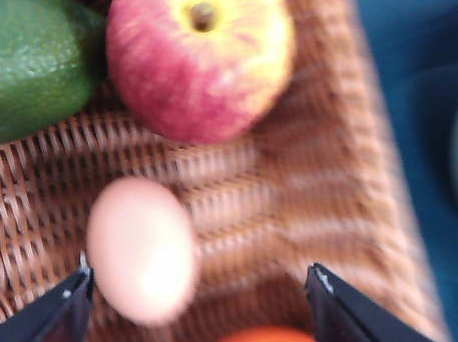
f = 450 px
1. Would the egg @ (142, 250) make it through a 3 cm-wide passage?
no
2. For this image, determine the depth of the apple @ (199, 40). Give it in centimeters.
15.3 cm
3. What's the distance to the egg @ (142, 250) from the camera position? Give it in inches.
7.0 in
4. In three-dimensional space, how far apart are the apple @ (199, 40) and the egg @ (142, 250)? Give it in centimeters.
8.2 cm
